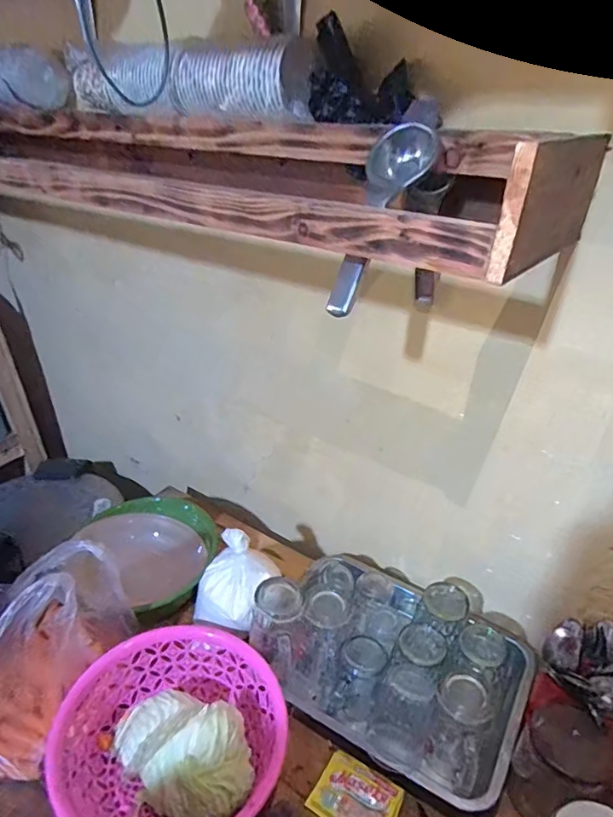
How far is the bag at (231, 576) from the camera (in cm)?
73.0
